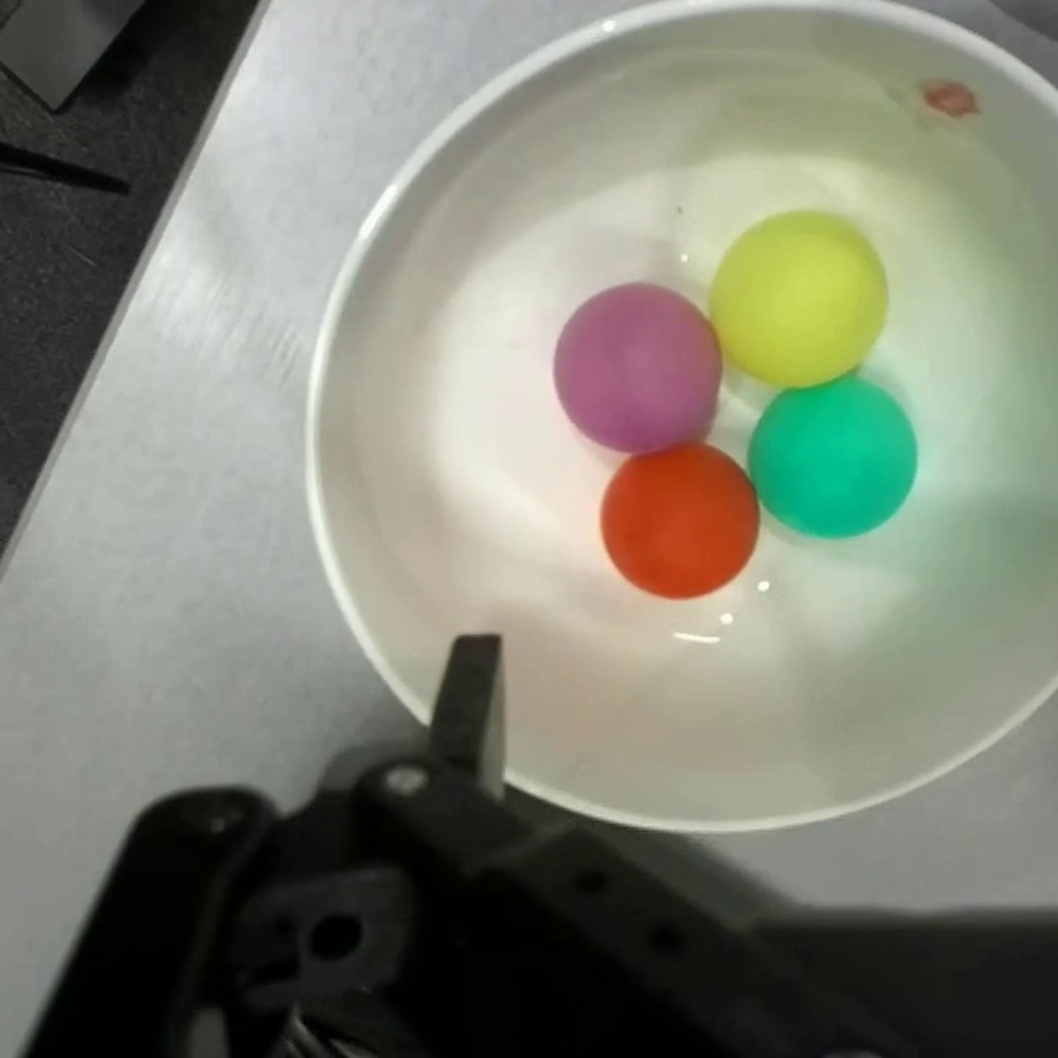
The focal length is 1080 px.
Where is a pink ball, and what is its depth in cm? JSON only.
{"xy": [639, 368], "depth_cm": 25.7}
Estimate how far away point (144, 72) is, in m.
0.972
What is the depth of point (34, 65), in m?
0.899
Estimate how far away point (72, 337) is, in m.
1.088
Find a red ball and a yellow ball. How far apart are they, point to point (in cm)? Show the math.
Red ball: pixel (679, 522), depth: about 27.9 cm
Yellow ball: pixel (800, 299), depth: about 23.8 cm
Difference in the image plane: about 5.4 cm
Depth difference = 27.9 - 23.8 = 4.1 cm
Total distance = sqrt(difference in the image plane^2 + depth difference^2) = sqrt(5.4^2 + 4.1^2) = 6.8 cm
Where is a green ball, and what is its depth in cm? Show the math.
Location: (833, 457)
Edges: (752, 480), (914, 440)
Size in the image = sqrt((914 - 752)^2 + (480 - 440)^2) = 167 px
True size: about 4.1 cm
Depth = focal length * true size / size in the image = 1080 * 4.1 / 167 = 26.5 cm
